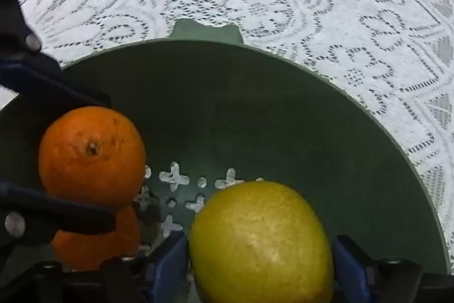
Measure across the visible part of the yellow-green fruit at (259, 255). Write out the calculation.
Real size ≈ 5.0 cm
Endpoints: (190, 255), (331, 255)
Size in the image = 331 − 190 = 141 px
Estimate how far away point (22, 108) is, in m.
0.14
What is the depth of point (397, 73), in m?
0.27
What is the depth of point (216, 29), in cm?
15.7
